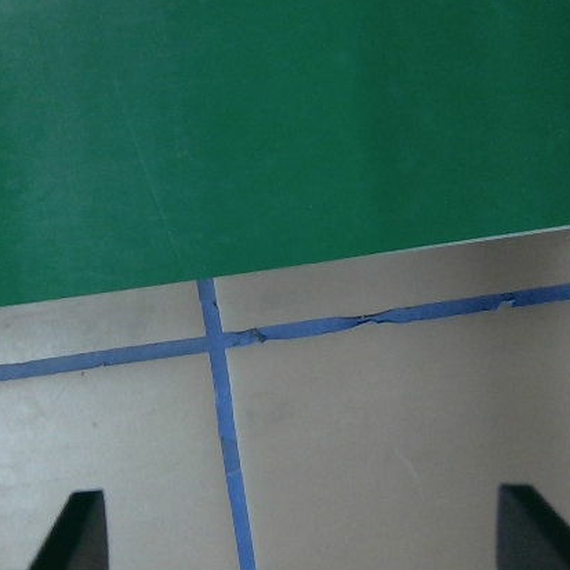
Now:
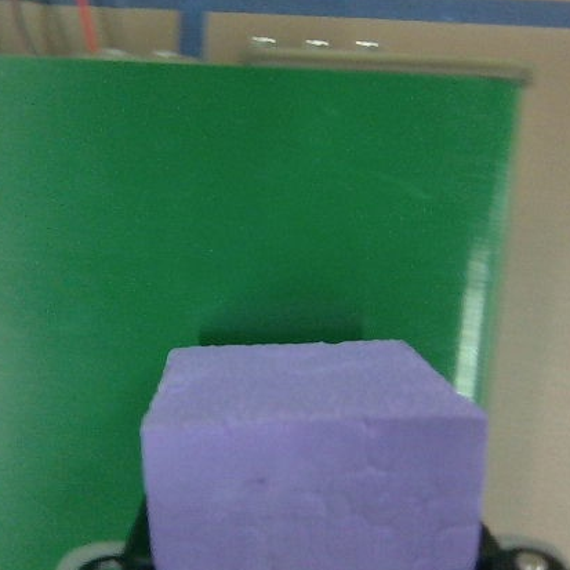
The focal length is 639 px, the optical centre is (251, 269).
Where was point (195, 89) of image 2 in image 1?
out of view
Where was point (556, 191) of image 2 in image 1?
out of view
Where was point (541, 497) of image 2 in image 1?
out of view
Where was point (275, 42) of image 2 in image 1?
out of view
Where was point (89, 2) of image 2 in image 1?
out of view
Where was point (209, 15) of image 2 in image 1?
out of view
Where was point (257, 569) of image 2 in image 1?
out of view
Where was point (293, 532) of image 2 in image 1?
out of view
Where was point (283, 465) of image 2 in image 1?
out of view
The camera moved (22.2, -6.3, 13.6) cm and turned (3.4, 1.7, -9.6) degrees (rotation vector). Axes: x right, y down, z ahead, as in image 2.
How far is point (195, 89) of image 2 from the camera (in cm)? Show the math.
In image 1: out of view, so can't triangulate
Depth by eye: about 17.0 cm
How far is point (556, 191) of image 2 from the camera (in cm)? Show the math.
In image 1: out of view, so can't triangulate
Depth by eye: about 24.3 cm
